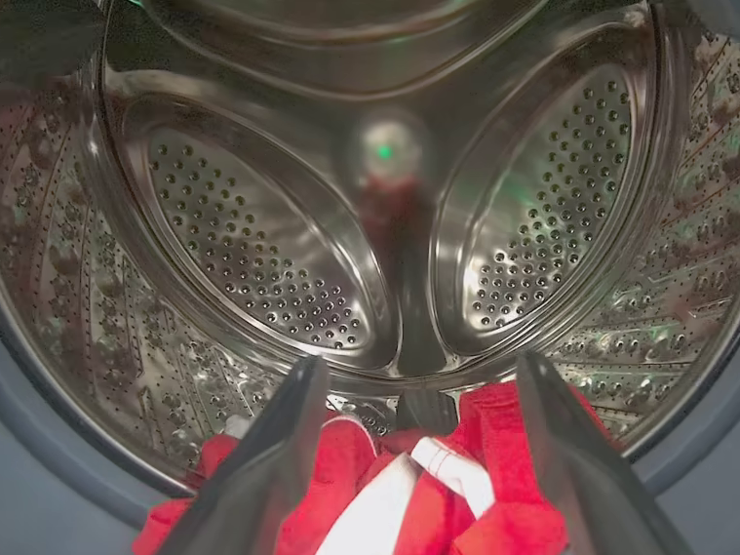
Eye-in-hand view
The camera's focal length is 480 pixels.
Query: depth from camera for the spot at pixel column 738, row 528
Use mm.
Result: Roughly 135 millimetres
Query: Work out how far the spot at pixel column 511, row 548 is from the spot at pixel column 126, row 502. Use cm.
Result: Roughly 17 centimetres
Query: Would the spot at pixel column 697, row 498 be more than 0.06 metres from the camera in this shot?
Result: Yes
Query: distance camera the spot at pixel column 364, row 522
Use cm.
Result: Roughly 20 centimetres
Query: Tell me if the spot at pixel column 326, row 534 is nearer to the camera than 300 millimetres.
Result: Yes
